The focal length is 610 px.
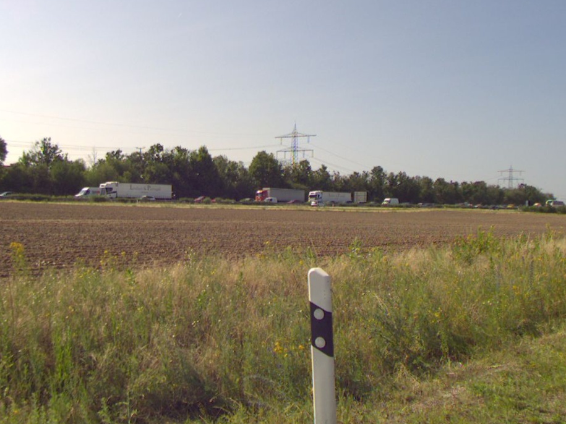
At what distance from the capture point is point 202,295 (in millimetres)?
6569

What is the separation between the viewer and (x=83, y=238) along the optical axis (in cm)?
1534

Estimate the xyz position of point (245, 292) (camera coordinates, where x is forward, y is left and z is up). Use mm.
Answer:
(7264, 457, -909)

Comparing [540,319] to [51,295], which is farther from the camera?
[540,319]

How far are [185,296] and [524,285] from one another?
551cm

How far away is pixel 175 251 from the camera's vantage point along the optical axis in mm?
13225

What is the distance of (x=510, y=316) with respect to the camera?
8.78 m

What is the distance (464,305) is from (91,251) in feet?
25.0

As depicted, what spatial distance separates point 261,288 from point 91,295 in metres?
2.22

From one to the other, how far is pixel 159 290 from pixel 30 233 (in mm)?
10584

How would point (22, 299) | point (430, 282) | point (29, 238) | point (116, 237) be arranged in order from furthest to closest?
point (116, 237)
point (29, 238)
point (430, 282)
point (22, 299)

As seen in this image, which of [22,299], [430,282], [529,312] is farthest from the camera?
[529,312]

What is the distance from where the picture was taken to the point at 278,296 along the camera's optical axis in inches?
275

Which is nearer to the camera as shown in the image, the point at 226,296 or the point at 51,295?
the point at 51,295

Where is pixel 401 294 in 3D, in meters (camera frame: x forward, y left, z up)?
(8.04, -1.46, -1.00)

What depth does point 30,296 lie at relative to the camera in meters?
5.85

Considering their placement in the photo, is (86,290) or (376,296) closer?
(86,290)

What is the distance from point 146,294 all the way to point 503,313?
4714mm

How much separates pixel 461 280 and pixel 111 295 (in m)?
5.32

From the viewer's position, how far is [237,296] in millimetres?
7109

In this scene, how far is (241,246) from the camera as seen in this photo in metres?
15.4

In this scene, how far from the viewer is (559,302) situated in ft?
32.5

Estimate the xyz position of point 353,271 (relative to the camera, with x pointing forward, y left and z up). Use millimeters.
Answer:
(9108, -986, -821)
